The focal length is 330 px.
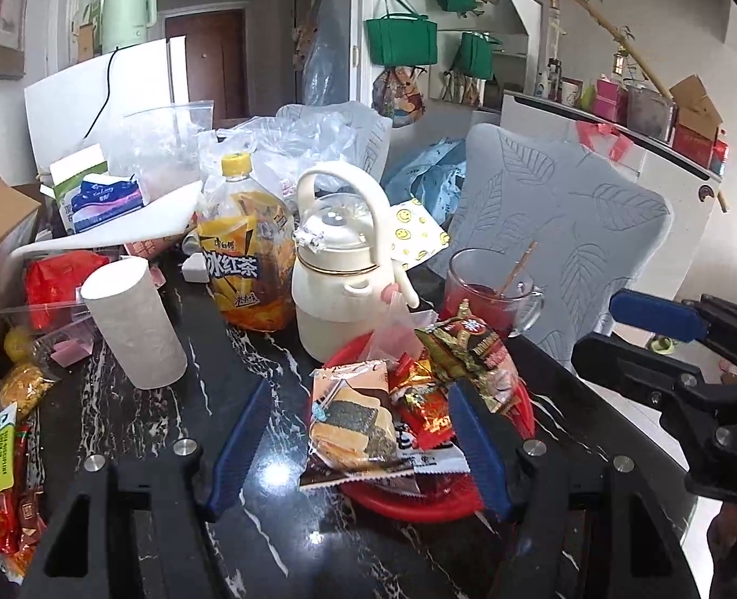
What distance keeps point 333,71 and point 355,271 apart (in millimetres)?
2005

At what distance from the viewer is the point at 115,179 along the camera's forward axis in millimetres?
404

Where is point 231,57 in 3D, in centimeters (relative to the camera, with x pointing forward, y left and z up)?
(266.8, 147.3, 264.8)

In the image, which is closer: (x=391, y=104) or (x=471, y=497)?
(x=471, y=497)

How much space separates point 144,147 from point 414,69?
182.7 centimetres

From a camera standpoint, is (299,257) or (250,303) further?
(250,303)

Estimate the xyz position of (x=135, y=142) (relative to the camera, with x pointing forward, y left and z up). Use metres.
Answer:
(0.441, 0.423, 0.287)

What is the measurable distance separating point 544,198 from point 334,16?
6.320 feet

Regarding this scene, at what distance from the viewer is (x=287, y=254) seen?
1.083 feet

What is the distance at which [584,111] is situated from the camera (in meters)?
1.097

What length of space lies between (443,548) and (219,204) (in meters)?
0.361

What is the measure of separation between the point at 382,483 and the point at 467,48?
2490 millimetres

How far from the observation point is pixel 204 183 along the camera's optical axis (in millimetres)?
531

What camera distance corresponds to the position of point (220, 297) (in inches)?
13.63

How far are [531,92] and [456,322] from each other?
1.790 m

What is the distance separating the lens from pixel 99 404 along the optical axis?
0.868ft

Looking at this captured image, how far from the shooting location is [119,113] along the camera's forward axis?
588mm

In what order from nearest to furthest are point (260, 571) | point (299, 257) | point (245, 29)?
point (260, 571) < point (299, 257) < point (245, 29)

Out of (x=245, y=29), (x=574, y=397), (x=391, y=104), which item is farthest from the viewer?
(x=245, y=29)

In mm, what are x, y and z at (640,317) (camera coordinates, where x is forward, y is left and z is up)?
(129, -143, -10)

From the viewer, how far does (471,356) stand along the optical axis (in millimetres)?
208

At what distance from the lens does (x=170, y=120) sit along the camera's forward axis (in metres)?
0.458

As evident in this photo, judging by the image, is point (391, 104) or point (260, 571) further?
point (391, 104)
